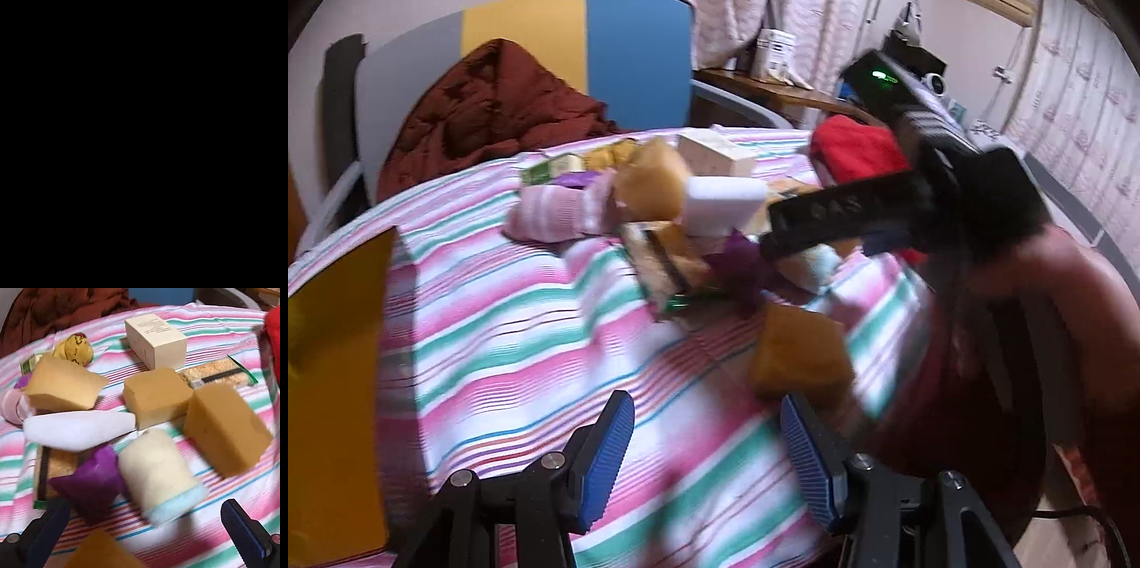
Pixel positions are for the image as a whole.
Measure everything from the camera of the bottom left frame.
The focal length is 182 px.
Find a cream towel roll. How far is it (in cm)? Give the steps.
Location: (157, 473)
Edge pixels: (131, 441), (183, 514)
Apparent size = √((183 − 131)² + (514 − 441)²) = 90 px
Actual size ≈ 6.5 cm
Distance from the camera = focal length × actual size / apparent size = 182 × 6.5 / 90 = 13.1 cm
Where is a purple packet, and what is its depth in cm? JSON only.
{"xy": [93, 482], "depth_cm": 13.1}
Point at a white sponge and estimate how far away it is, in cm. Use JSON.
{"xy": [78, 432], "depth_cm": 11.2}
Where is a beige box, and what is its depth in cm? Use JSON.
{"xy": [155, 340], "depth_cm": 18.3}
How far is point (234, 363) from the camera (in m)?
0.206
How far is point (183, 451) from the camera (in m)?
0.172
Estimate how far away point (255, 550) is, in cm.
6.0
